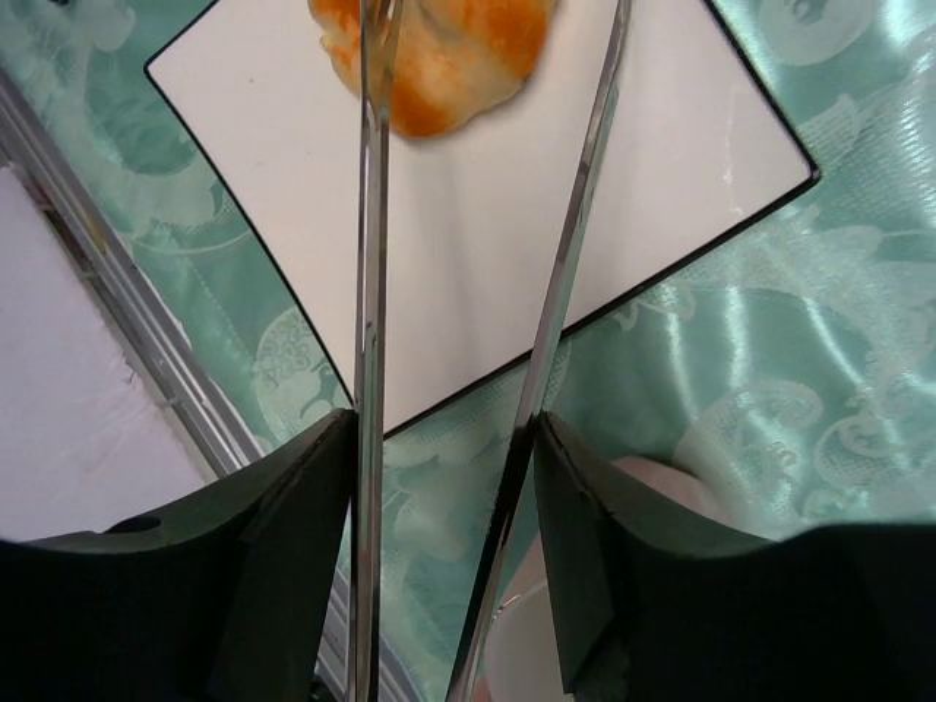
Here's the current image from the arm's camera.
The separation between the fingertips and the bread @ <465, 51> measures 14.4 cm.
The approach-axis offset between the TCP and the white plate @ <699, 160> is 11.0 cm.
Centering the tool tip on the white plate @ <699, 160> calls for a sideways translation of 9.1 cm right.
